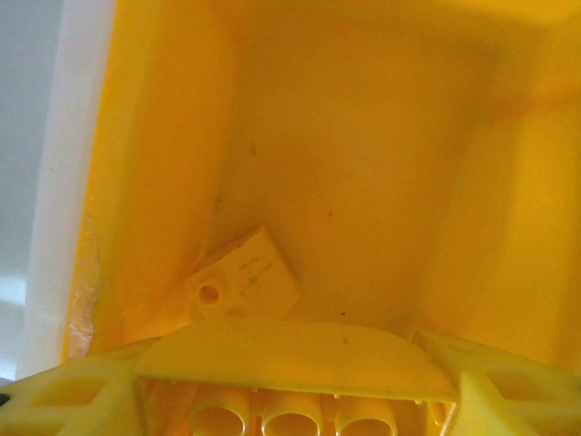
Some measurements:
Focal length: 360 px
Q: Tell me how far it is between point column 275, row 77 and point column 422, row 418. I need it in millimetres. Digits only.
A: 125
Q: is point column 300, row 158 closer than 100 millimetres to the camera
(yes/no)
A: no
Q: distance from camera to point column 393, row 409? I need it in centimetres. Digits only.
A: 7.3
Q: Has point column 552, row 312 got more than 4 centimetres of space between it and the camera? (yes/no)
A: yes
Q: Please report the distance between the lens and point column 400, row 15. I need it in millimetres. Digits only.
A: 131
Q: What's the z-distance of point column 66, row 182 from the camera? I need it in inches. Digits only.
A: 3.0
